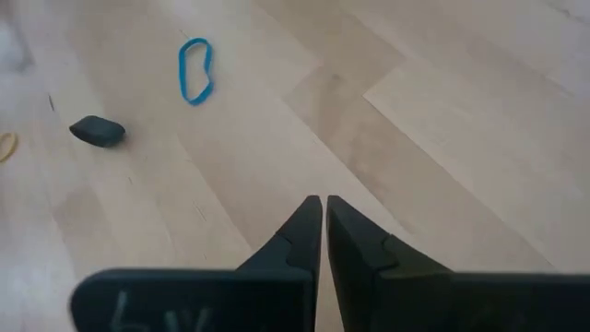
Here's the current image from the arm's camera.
To reach the small dark block at x=97, y=130, the hand has to go left.
In the pointing direction, the distance still to close between the jaws and the small dark block at x=97, y=130 is 175 mm.
